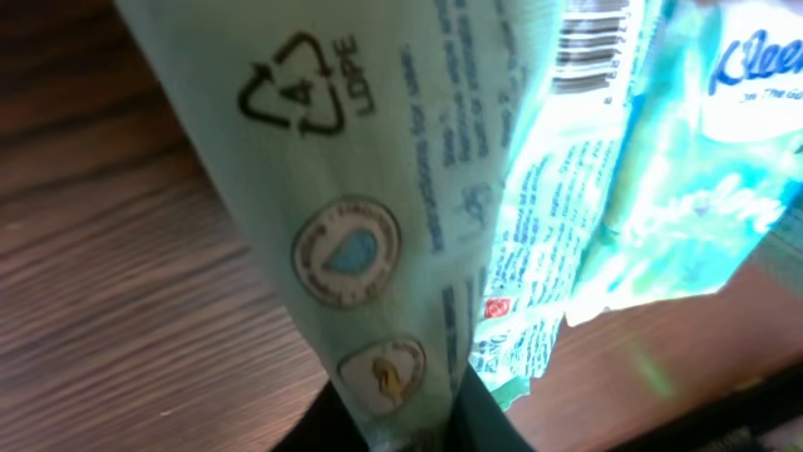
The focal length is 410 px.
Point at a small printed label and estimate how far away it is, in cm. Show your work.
Position in the image: (346, 240)
Endpoints: (310, 291), (390, 211)
Apparent size = √((390 − 310)² + (291 − 211)²) = 113 px
True size ≈ 1.5 cm
Depth = focal length × true size ÷ apparent size = 410 × 1.5 ÷ 113 = 5.4 cm
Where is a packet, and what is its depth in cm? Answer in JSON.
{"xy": [358, 102], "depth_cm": 4.7}
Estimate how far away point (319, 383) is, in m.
0.14
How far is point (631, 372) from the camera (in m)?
0.21
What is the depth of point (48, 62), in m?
0.06
